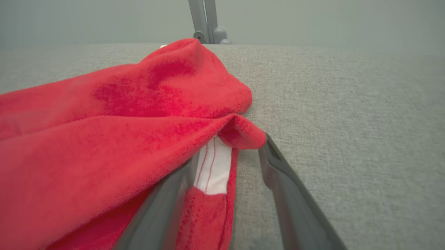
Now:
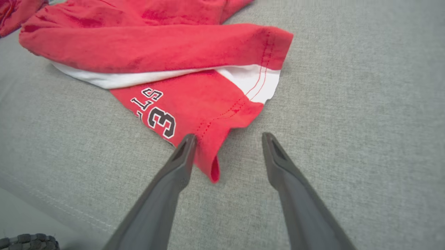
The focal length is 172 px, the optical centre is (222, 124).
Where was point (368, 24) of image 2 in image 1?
out of view
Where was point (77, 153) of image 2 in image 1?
out of view
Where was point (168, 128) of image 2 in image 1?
out of view
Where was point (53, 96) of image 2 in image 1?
out of view
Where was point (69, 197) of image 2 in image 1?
out of view
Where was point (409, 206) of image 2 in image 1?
out of view
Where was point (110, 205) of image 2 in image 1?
out of view
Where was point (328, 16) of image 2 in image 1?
out of view
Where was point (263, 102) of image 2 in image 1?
moved
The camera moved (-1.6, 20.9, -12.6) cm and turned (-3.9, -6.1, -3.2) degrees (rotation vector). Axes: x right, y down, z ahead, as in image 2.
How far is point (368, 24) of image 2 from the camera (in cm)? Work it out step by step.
In image 1: out of view, so can't triangulate
Estimated depth: about 17.2 cm
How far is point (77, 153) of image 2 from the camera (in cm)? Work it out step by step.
In image 1: out of view, so can't triangulate
Estimated depth: about 15.4 cm
